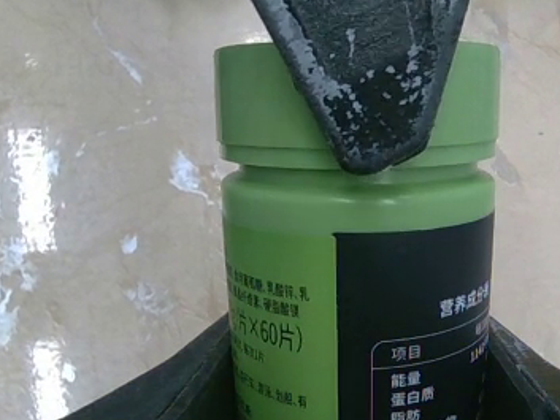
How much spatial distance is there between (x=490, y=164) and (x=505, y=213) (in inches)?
1.25

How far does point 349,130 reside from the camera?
0.276 ft

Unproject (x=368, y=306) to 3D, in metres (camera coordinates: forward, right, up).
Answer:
(0.092, 0.013, -0.015)

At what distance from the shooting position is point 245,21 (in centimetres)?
38.0

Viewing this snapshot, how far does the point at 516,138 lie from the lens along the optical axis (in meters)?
0.378

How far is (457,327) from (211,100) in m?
0.287

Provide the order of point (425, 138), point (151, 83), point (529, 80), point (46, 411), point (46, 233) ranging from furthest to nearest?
1. point (529, 80)
2. point (151, 83)
3. point (46, 233)
4. point (46, 411)
5. point (425, 138)

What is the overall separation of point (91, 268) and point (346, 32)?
27.9 cm

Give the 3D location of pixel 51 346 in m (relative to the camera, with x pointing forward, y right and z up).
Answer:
(0.322, -0.112, -0.068)

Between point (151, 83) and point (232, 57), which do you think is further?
point (151, 83)

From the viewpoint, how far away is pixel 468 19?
15.63 inches

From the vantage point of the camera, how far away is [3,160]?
0.345 metres

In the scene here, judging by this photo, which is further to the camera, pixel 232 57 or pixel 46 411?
pixel 46 411

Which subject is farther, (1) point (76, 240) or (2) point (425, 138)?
(1) point (76, 240)

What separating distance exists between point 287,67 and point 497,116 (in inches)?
1.50

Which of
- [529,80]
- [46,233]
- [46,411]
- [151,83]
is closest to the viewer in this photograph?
[46,411]

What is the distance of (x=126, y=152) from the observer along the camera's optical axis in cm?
35.2

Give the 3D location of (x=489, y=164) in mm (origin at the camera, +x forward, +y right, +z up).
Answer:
(371, 128, 28)

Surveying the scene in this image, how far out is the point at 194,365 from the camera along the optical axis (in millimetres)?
107

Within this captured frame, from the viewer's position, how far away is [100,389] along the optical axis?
0.319 meters

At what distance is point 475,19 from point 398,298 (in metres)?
0.351

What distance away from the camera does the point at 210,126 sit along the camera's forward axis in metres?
0.361

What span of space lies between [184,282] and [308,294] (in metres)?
0.249
